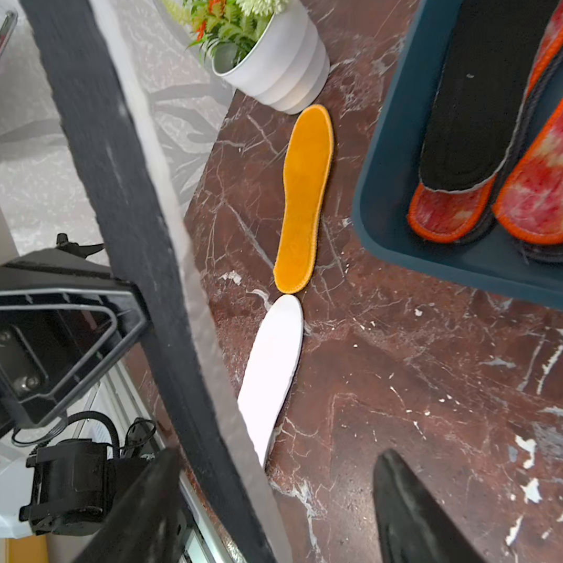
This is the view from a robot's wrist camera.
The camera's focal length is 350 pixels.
Input: Sideways distance, fingertips to the black insole near [511, 1]?
Output: Just about 0.187 metres right.
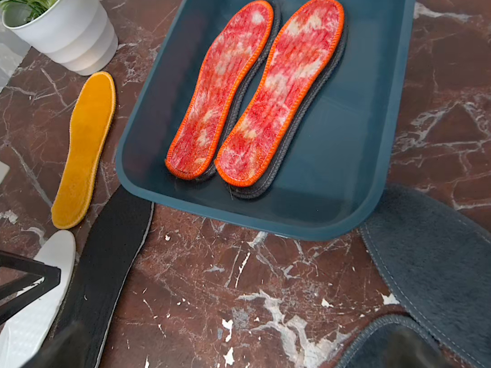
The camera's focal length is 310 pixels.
Input: Sideways distance, fingertips to the insole near [96, 101]?
Output: Just about 0.209 metres left.
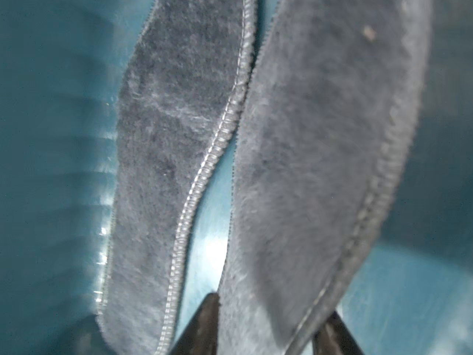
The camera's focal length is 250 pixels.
Input: Sideways distance, fingertips to the dark grey felt insole near [186, 78]?
Output: Just about 0.041 metres left.
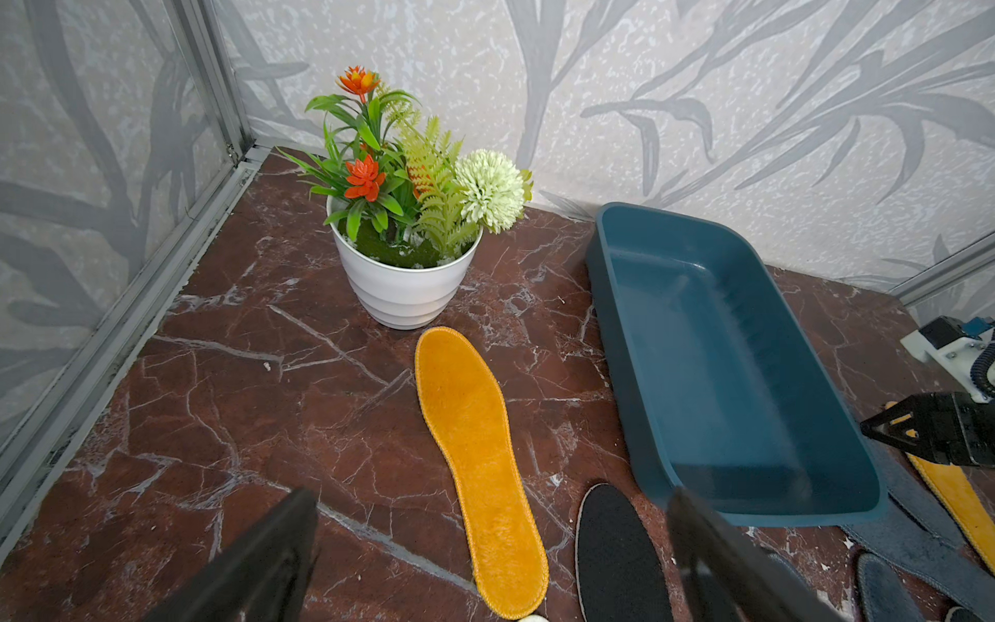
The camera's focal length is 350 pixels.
Input: Sideways distance, fingertips to the black insole?
Output: Just about 0.104 metres right.
